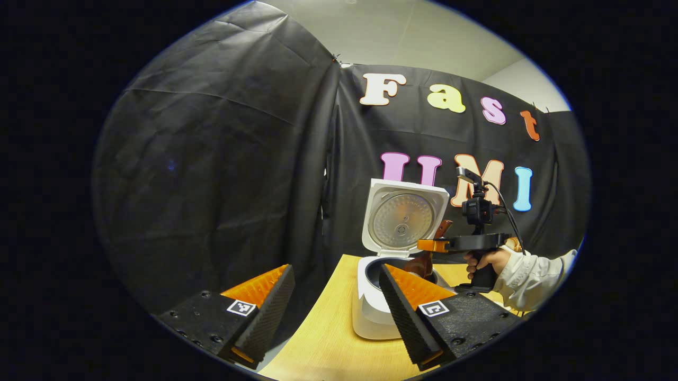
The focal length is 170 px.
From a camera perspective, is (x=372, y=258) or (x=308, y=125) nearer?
(x=372, y=258)

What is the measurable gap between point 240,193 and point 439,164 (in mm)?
850

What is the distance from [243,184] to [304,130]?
0.394 m

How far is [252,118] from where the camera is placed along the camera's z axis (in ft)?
1.260

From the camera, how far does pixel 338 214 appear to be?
0.868 m

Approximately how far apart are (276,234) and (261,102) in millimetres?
512

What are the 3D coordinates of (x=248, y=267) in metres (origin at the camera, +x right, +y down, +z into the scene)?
(-0.288, 0.278, 0.447)

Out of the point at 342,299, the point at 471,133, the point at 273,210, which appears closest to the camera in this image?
the point at 342,299

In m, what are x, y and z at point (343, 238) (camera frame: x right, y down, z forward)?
(0.034, 0.278, 0.867)

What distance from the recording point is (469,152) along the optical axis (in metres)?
0.655

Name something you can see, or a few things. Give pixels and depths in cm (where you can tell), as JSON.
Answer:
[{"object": "table", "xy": [328, 344]}, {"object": "cooker", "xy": [370, 301], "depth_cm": 23.5}, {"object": "spoon", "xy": [426, 259]}, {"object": "pale sleeve", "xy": [532, 278]}]

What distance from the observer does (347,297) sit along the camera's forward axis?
432 millimetres

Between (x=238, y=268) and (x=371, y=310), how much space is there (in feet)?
1.334

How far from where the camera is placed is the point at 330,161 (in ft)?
2.823

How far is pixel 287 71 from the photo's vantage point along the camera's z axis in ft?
1.455

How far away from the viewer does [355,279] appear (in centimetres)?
55.1

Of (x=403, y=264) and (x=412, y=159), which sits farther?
(x=412, y=159)

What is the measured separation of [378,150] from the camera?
841mm
